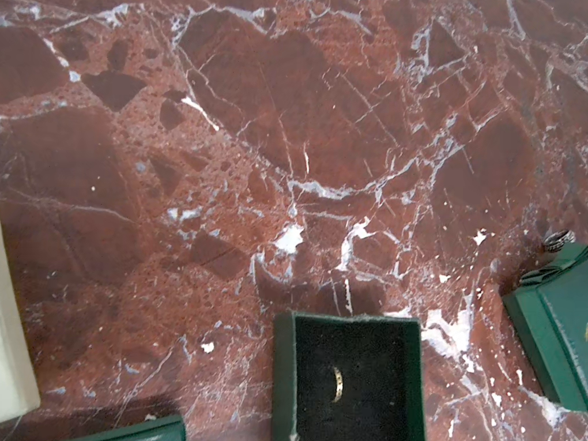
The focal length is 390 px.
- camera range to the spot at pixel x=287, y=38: 11 in
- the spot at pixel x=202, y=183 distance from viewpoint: 9 in
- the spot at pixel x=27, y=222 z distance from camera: 8 in
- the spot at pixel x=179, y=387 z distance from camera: 8 in
